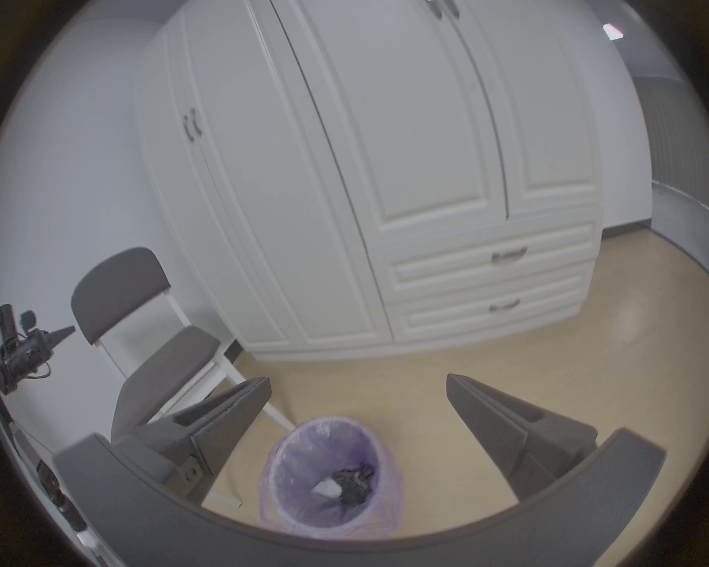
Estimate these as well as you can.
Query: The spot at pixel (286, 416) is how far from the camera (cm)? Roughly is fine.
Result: 62 centimetres.
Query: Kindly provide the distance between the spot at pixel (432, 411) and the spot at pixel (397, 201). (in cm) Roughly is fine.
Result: 61 centimetres.
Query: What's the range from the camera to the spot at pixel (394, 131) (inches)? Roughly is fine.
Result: 14 inches.
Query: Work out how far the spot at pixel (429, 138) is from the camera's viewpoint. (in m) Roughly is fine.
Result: 0.36 metres.
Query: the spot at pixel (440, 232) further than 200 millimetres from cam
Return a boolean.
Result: True
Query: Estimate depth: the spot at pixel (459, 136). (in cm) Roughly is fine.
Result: 34 centimetres.
